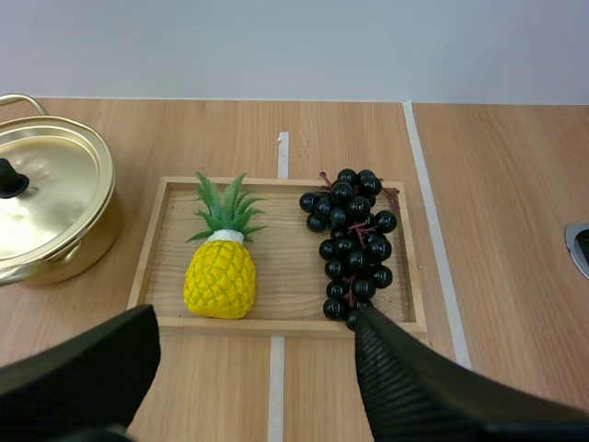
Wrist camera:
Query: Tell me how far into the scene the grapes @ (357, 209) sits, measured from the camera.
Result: Estimated at 31.1 cm.
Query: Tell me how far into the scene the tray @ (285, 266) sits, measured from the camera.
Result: Estimated at 34.8 cm.
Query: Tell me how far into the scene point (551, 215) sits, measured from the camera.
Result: Estimated at 39.0 cm.
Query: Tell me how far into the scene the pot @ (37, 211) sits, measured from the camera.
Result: Estimated at 29.9 cm.
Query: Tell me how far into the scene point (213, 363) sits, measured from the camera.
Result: Estimated at 31.1 cm.
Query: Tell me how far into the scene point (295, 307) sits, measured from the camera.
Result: Estimated at 32.8 cm.
